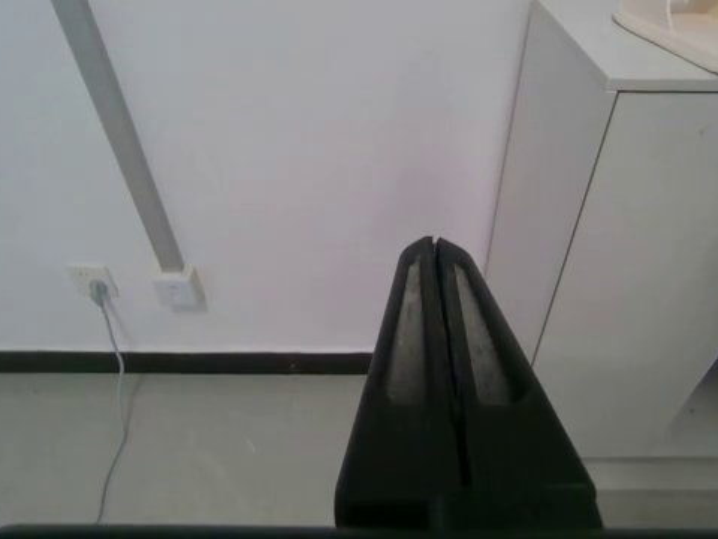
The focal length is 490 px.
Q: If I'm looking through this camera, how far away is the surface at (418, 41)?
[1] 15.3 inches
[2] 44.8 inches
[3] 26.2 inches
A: [3]
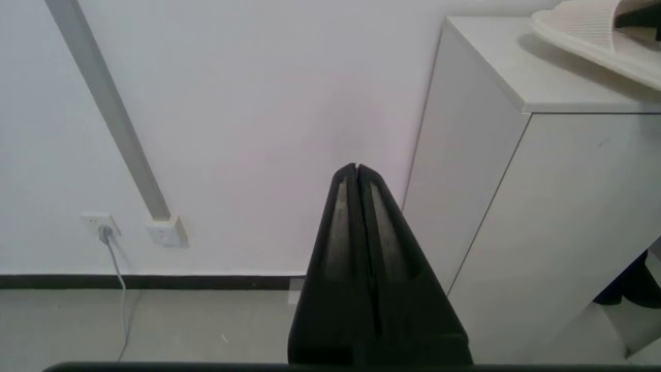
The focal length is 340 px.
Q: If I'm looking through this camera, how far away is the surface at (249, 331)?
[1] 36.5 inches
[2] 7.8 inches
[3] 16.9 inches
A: [1]
